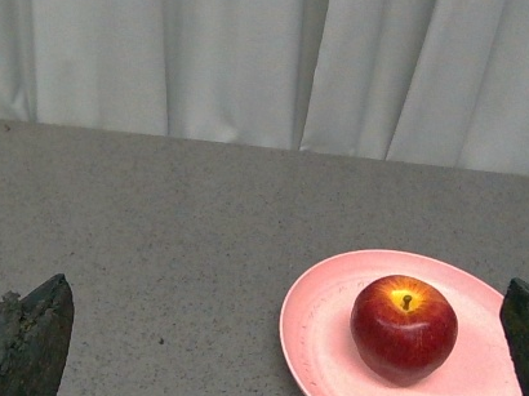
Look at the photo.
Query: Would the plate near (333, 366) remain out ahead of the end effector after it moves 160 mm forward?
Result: yes
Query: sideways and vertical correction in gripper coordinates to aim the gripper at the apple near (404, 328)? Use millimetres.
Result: right by 117; down by 209
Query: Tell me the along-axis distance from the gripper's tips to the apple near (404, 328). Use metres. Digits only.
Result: 0.206
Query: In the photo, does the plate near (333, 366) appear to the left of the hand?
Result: no
